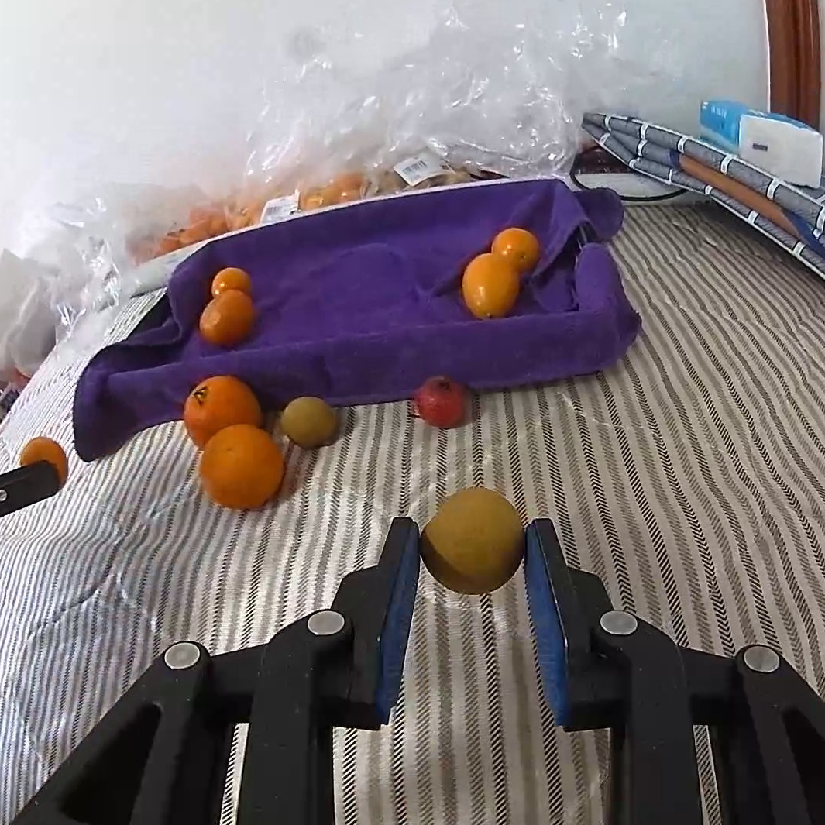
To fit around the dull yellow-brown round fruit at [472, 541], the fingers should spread 0.023 meters.
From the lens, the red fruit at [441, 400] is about 0.212 meters away.
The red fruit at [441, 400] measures 0.026 meters across.
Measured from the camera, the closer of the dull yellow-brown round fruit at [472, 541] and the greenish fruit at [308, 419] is the dull yellow-brown round fruit.
